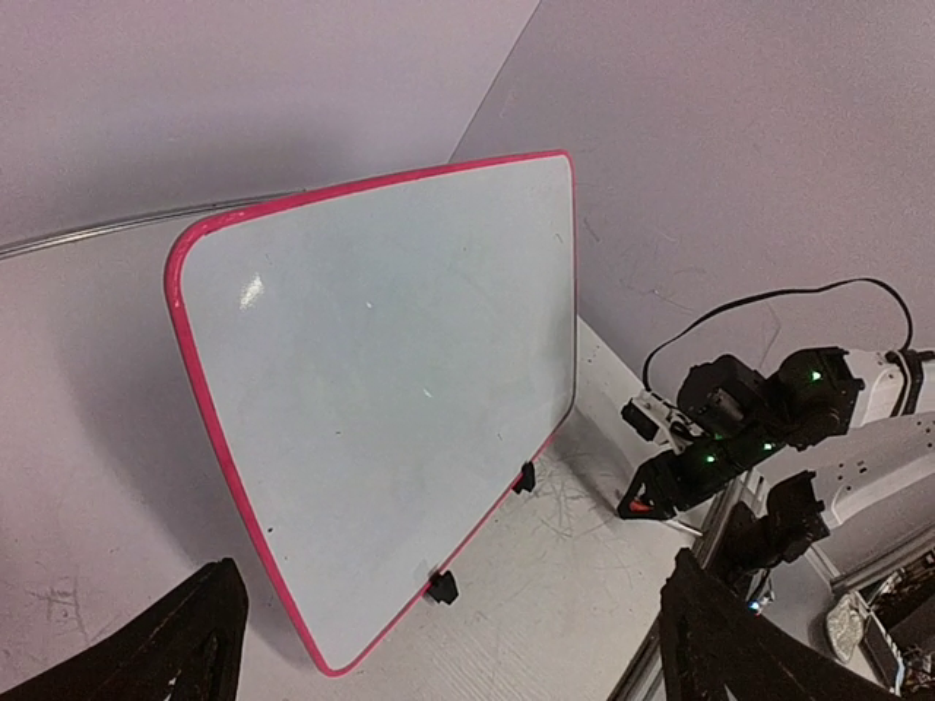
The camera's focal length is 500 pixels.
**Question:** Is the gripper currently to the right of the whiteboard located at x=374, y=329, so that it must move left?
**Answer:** yes

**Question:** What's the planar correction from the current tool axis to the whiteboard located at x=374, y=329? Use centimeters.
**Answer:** 4.5 to the left / 2.2 down

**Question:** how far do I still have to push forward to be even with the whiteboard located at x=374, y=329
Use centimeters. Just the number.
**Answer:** 18.2

